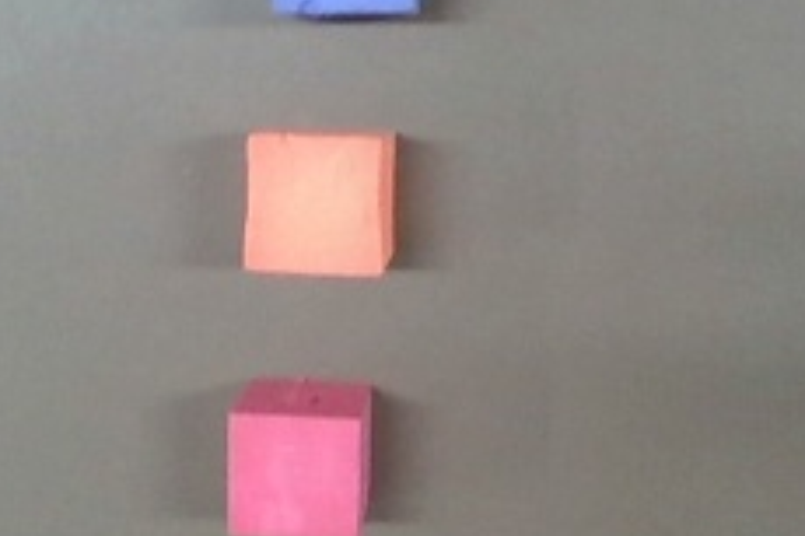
> Scanning upward from the bottom edge of the image, which of the red-pink cube near <302, 467> or the orange block near <316, 204> do you hit last?
the orange block
> Reading the image line by line, starting at the top like a page of text, which of the red-pink cube near <302, 467> or the orange block near <316, 204> comes later?
the red-pink cube
